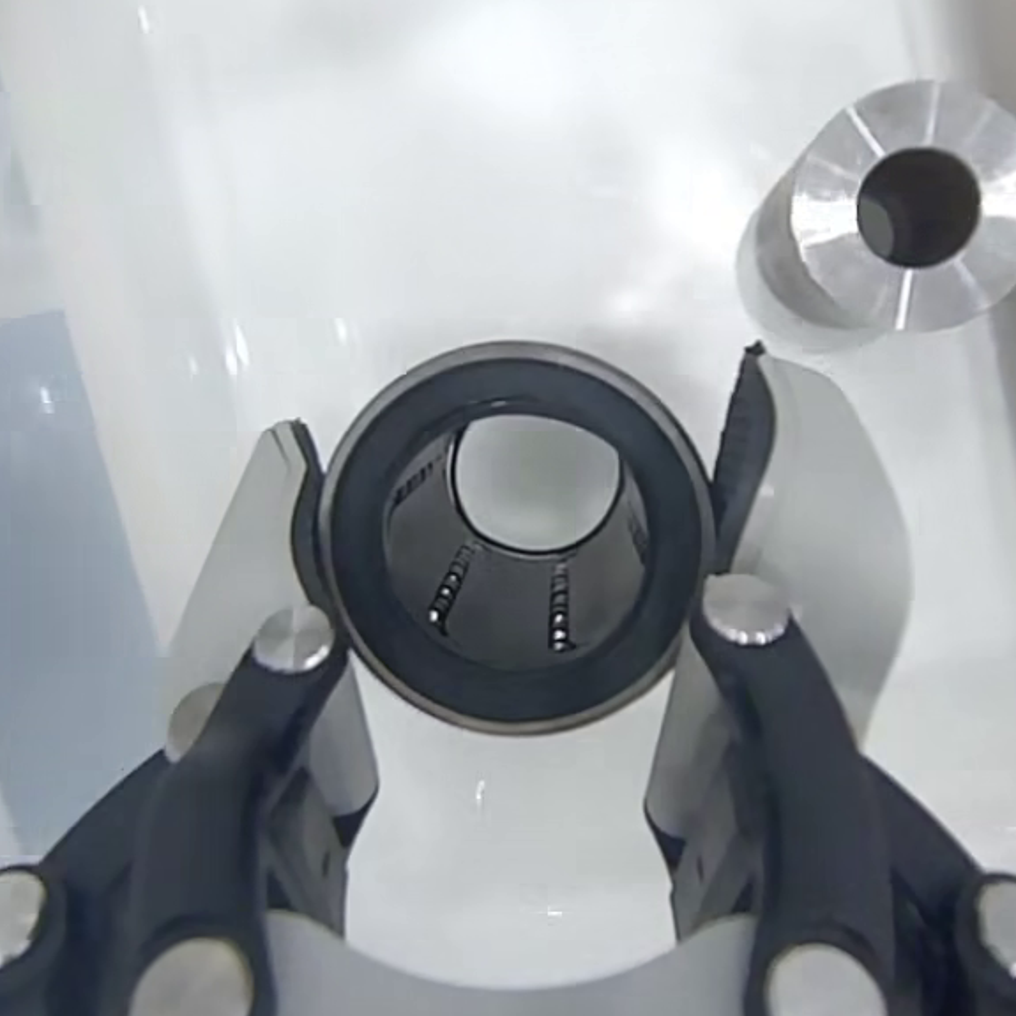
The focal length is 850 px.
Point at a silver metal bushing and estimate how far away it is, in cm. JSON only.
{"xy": [900, 223], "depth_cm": 13.4}
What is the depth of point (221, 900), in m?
0.065
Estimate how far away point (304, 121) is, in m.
0.192
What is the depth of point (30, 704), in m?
0.130
